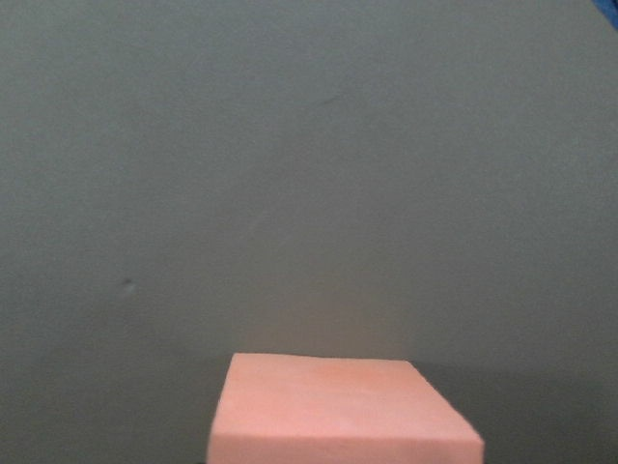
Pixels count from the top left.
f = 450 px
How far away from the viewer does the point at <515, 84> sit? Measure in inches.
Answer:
6.4 inches
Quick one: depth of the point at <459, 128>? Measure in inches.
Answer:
6.3 inches
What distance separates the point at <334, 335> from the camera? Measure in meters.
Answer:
0.160 meters
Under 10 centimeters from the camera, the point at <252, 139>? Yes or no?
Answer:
no
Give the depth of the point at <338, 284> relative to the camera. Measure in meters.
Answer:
0.159 meters
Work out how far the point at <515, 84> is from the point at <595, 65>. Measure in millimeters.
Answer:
32 millimeters
